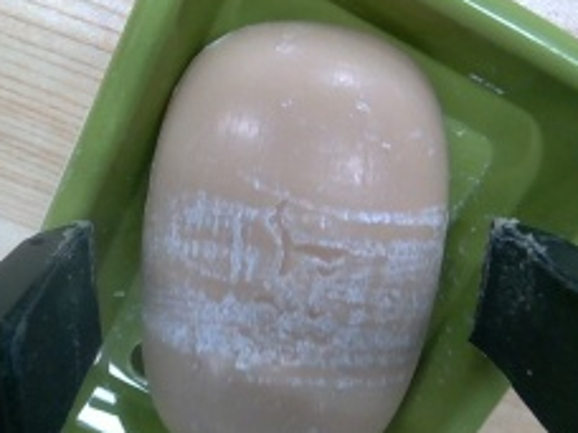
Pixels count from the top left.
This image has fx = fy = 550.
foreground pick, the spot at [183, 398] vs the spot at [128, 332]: The spot at [183, 398]
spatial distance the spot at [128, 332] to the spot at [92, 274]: 0.031 m
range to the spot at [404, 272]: 0.081 m
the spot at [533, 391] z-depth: 0.082 m
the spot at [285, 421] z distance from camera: 0.083 m
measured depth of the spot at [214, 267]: 0.079 m
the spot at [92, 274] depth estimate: 0.086 m
